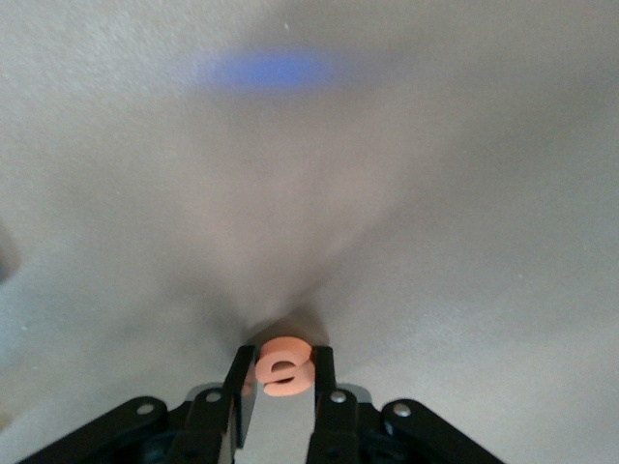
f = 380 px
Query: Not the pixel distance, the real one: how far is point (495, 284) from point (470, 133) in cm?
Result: 6.3
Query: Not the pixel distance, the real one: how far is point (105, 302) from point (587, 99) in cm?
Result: 18.6
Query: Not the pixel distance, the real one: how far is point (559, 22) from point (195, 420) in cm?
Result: 15.5
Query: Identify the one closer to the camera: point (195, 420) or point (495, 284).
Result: point (195, 420)
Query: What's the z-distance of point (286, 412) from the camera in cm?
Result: 17.8
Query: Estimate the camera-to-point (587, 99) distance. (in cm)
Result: 11.8
